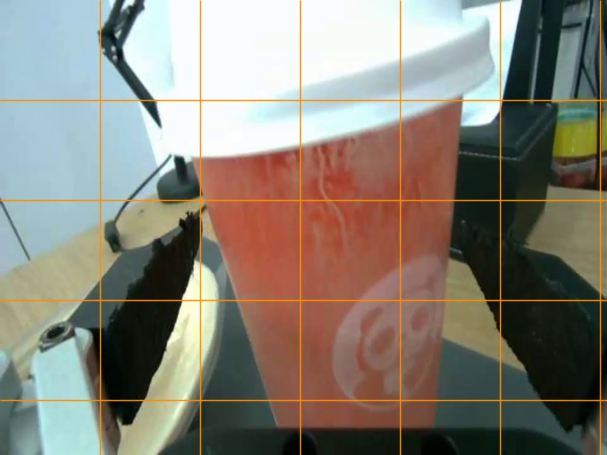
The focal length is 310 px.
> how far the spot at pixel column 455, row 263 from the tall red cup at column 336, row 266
25.5 centimetres
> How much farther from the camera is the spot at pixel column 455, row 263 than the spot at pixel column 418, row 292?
20.0 centimetres
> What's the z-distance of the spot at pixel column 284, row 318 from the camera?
9.9 centimetres
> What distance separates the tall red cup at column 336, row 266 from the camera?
8.6 centimetres
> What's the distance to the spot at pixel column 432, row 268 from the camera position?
9.9 centimetres
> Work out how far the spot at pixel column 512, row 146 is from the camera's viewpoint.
25.2 centimetres
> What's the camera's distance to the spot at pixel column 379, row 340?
10.0 centimetres
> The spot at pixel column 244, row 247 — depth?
9.2 centimetres
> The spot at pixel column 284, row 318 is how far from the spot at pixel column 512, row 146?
24.6 centimetres
